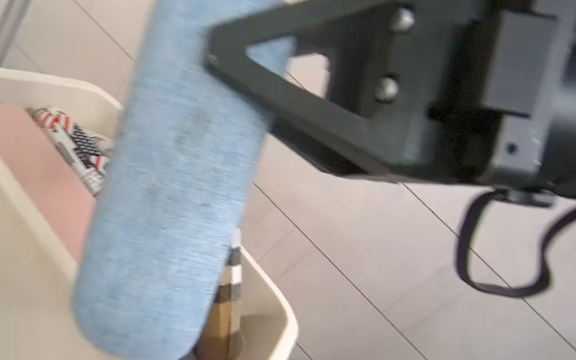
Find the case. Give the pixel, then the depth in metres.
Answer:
[174,160], 0.159 metres

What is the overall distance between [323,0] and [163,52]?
0.201 ft

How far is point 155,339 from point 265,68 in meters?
0.10

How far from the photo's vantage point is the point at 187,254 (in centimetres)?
16.2

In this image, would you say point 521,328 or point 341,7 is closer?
point 341,7

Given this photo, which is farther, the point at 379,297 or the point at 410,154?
the point at 379,297

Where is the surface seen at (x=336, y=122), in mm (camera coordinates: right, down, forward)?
(15, -19, 170)

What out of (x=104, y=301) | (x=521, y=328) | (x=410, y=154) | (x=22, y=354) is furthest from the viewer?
(x=521, y=328)

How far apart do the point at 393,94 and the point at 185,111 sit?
0.244ft

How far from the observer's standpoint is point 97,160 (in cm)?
34.0

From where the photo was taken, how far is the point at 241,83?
6.36 inches

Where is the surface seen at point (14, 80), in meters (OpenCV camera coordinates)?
(-0.228, -0.082, 0.321)

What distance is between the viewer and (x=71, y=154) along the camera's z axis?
31.9 cm

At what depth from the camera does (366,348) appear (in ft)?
2.19

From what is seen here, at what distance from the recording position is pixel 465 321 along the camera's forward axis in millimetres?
648

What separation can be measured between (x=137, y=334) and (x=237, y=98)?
93 millimetres

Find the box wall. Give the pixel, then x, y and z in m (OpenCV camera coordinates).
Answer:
[9, 241], at (-0.188, 0.039, 0.253)

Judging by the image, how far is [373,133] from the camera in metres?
0.17

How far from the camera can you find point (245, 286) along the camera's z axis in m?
0.43
